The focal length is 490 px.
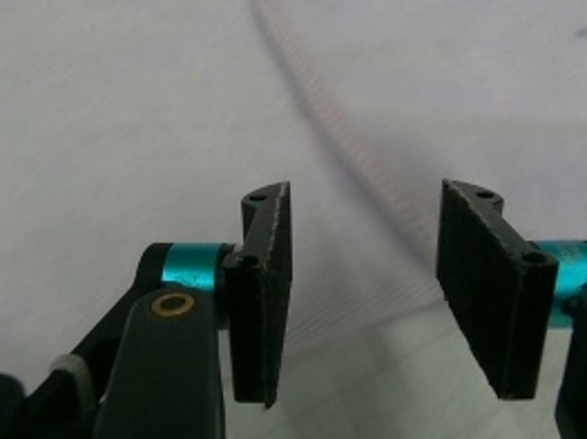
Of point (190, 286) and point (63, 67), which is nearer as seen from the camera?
point (190, 286)

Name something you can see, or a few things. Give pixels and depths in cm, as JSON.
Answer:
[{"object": "towel", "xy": [68, 105], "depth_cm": 15.8}]

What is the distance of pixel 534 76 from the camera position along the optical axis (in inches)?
5.69

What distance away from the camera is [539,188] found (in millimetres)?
130

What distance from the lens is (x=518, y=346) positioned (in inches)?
2.82

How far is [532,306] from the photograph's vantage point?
6.9 centimetres

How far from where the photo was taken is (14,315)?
0.132 m

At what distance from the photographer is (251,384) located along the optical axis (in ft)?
0.248

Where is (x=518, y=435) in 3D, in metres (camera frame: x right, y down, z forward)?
(0.050, 0.048, 0.107)

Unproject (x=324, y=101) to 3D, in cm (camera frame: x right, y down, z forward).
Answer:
(1.0, -3.7, 14.8)

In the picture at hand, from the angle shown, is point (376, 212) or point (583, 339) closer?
point (583, 339)

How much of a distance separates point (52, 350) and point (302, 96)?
3.89 inches

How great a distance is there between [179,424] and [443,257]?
7.5cm

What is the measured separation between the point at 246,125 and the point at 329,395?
0.081 meters

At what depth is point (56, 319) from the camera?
0.426 feet

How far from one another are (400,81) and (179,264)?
3.91 inches

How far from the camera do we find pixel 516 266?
0.227ft

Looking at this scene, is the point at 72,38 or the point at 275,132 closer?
the point at 275,132
